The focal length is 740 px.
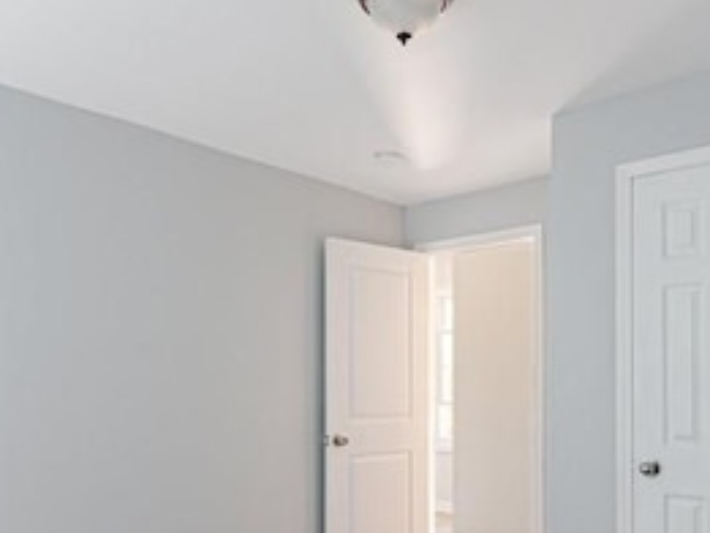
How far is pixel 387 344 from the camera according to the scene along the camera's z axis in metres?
4.44

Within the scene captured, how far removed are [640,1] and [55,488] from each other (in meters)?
2.82

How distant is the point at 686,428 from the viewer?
2756 millimetres

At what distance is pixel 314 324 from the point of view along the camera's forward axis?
4.20m

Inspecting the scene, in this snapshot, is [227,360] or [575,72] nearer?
[575,72]

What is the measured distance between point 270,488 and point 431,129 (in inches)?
78.9

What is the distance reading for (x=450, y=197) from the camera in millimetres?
4684

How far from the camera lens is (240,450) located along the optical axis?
3.72m

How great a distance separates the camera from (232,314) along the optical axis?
12.5 ft

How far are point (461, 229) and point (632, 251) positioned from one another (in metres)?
1.68

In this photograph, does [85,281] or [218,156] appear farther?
[218,156]

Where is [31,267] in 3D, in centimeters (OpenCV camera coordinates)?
(-132, 2, 307)

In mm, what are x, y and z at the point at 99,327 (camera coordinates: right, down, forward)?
(-1119, 284, 3251)

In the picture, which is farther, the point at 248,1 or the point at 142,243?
the point at 142,243

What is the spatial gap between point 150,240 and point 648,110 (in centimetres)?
224

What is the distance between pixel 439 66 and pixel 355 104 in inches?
19.0

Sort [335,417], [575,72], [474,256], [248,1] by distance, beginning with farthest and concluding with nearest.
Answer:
[474,256] → [335,417] → [575,72] → [248,1]

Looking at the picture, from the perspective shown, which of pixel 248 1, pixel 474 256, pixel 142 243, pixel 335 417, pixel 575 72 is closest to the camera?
pixel 248 1

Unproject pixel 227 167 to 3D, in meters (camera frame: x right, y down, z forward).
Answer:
(-0.65, -0.49, 3.89)

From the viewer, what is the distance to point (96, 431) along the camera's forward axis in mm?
3175

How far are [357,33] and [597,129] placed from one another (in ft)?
3.88

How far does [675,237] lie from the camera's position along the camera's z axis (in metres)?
2.89

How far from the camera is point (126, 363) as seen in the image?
332 centimetres
